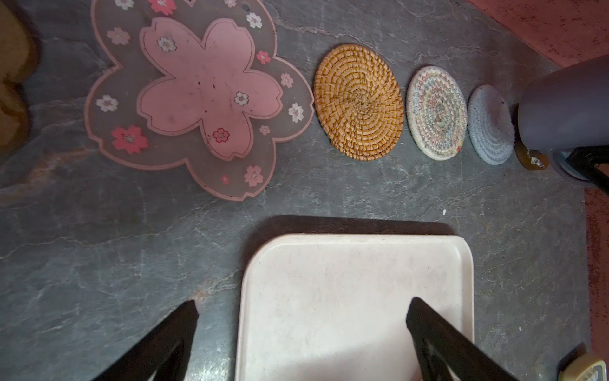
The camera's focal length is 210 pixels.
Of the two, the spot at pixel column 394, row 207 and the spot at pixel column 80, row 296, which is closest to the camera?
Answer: spot at pixel column 80, row 296
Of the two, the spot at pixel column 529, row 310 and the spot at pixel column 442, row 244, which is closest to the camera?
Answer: spot at pixel column 442, row 244
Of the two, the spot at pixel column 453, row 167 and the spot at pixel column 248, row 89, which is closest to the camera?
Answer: spot at pixel column 248, row 89
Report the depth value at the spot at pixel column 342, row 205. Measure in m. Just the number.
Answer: 0.201
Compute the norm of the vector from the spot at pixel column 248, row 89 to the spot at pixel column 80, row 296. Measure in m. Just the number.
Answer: 0.164
